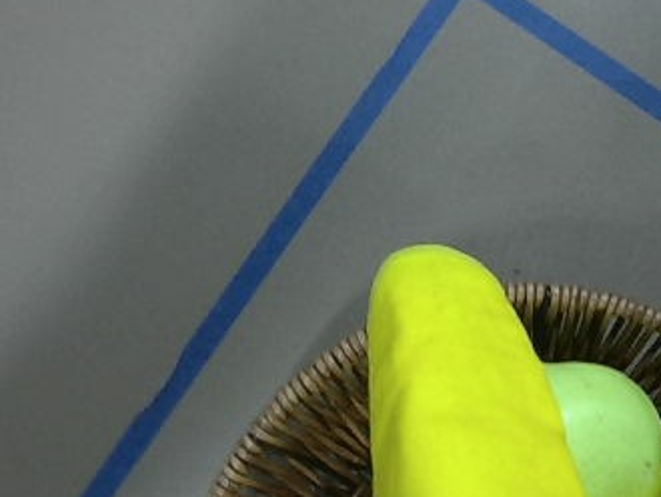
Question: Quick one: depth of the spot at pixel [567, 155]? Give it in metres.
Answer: 0.341 metres

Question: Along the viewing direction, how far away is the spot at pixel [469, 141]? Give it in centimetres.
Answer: 34.4 centimetres

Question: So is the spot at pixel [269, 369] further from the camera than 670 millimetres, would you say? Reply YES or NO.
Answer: NO

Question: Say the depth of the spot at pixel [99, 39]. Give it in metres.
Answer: 0.356 metres

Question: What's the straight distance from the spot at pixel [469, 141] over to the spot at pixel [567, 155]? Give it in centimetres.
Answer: 3.7 centimetres

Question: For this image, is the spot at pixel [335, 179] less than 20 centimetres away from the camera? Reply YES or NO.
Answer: NO

